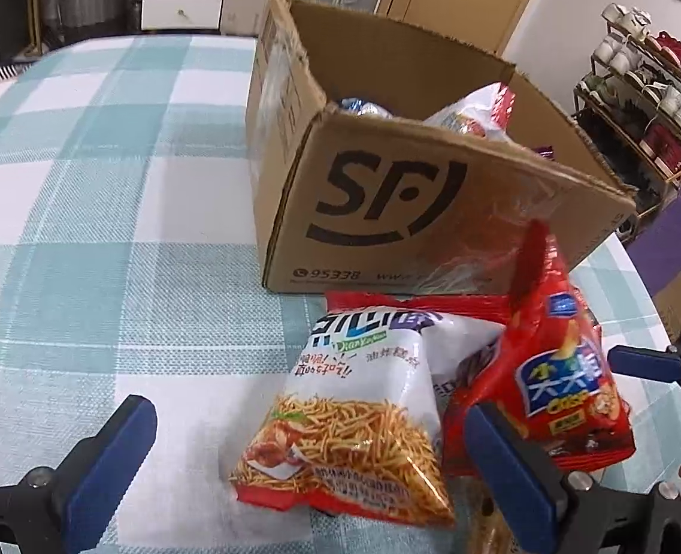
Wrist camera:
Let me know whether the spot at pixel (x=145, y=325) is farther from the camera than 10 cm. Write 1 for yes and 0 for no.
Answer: 1
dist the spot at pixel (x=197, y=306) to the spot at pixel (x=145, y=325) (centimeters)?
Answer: approx. 2.7 cm
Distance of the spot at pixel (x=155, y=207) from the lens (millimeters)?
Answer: approx. 197 mm
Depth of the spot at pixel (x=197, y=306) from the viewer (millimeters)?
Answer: approx. 170 mm
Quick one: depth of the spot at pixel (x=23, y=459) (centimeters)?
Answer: approx. 9.8 cm
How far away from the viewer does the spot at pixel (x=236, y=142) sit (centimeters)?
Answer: approx. 25.4 cm
